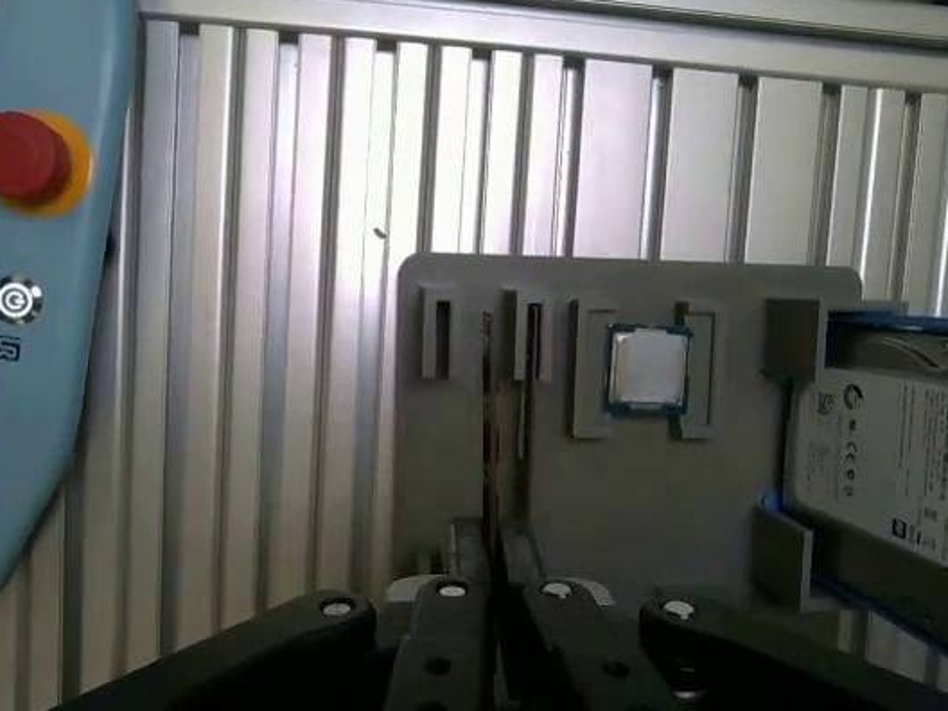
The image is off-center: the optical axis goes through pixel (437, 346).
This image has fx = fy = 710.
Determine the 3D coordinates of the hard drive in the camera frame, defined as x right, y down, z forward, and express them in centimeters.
[16.2, 3.5, 24.0]
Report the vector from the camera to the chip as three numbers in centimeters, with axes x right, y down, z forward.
[8.8, 1.0, 29.4]
